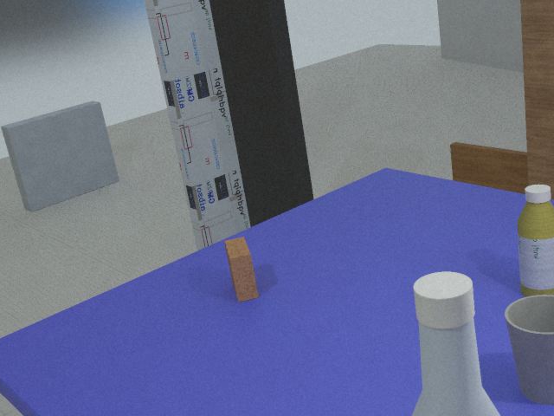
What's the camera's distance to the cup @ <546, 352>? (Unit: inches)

~28.6 inches

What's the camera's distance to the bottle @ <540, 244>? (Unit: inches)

~36.3 inches

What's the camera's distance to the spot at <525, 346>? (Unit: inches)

~29.0 inches

